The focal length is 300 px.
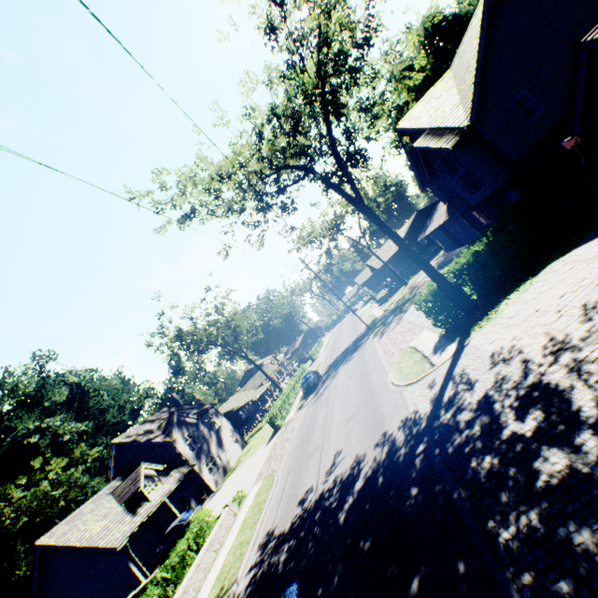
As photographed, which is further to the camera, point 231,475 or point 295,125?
point 231,475

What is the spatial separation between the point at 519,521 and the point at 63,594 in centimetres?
3288

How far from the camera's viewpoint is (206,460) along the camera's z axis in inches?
1321

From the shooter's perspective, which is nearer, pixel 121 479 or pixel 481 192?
pixel 481 192

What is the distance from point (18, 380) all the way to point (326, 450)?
178ft

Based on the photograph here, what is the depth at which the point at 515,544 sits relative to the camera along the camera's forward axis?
4.78m

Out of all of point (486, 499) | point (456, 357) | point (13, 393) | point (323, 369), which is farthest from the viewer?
point (13, 393)

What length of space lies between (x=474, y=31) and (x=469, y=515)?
2425cm

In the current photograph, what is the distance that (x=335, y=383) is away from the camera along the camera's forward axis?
2619 centimetres

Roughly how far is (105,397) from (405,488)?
70110 millimetres

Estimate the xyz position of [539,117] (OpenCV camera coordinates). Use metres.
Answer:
(13.48, -10.18, 16.75)

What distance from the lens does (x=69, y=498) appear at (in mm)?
40844

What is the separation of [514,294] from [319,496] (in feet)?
36.8

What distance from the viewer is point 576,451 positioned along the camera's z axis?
5.16m

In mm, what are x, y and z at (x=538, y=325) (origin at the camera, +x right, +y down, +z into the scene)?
(7346, 816, 9164)

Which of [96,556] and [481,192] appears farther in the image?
[96,556]

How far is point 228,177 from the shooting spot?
15328 mm

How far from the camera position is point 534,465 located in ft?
18.1

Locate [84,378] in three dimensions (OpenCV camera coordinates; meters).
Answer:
(-44.51, 16.58, 62.06)

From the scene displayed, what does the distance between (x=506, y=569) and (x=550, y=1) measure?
86.1 feet

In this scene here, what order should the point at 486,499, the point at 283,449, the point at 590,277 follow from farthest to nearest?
the point at 283,449
the point at 590,277
the point at 486,499

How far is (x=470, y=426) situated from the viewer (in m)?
7.79

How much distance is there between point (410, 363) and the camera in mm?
15125
